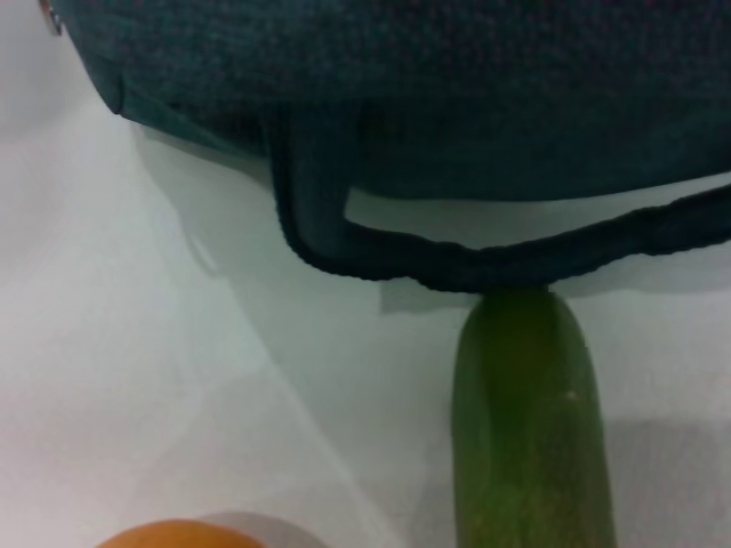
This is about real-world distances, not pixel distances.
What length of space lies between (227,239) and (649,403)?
14.9 cm

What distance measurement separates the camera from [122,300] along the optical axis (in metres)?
0.234

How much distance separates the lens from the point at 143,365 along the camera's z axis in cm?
22.7

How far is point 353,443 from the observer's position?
0.218 m

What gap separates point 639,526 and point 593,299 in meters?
0.071

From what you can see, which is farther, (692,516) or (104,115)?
(104,115)

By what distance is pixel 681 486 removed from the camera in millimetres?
215

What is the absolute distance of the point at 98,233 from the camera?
0.241 meters

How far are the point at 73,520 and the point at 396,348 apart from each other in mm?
113

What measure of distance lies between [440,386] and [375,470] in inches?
1.31

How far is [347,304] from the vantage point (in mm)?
230

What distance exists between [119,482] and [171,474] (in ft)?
0.054

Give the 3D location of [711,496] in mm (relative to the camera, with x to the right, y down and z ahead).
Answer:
(104, 67, 214)

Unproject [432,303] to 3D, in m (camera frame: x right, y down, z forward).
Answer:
(0.020, 0.009, 0.229)

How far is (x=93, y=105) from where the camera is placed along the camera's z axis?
0.254 meters

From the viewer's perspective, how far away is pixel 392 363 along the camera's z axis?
0.225 meters

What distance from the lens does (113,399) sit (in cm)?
22.4

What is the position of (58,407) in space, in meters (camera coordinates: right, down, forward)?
(-0.101, 0.042, 0.224)

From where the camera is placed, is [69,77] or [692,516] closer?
[692,516]

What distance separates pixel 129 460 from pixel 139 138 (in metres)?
0.112
